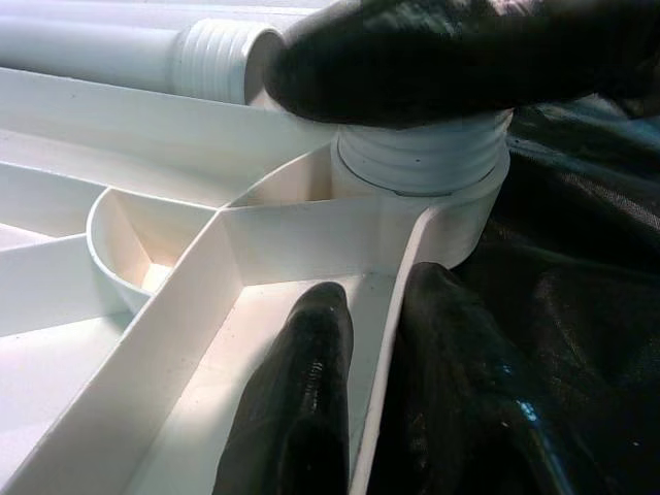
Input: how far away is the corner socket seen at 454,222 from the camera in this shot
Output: about 115 millimeters
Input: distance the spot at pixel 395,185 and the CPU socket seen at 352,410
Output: There isn't a CPU socket in this view.
